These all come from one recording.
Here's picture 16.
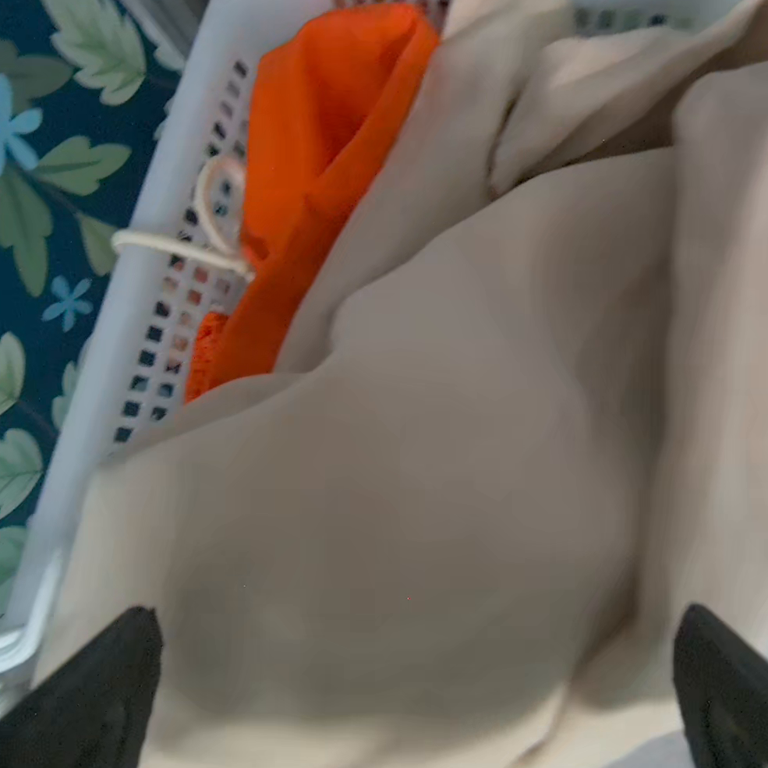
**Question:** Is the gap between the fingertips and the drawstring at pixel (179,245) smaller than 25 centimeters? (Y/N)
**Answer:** Y

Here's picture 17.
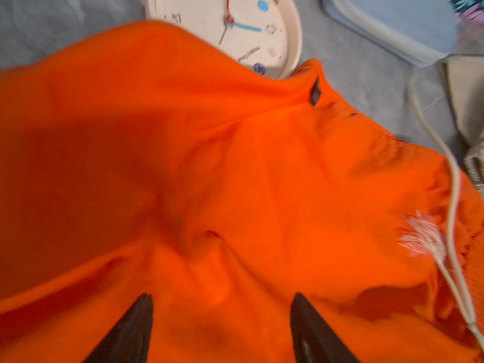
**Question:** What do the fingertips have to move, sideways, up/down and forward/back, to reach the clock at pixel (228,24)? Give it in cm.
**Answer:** Estimate: 0.6 centimeters right, 11.1 centimeters up and 14.3 centimeters forward.

